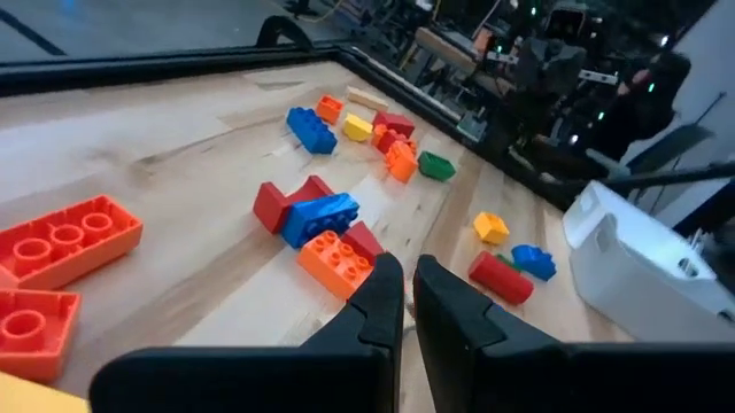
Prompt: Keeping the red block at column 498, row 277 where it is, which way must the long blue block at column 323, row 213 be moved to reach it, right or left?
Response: right

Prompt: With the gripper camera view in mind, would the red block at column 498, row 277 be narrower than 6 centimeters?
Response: yes

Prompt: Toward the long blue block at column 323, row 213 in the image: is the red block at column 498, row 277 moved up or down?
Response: up

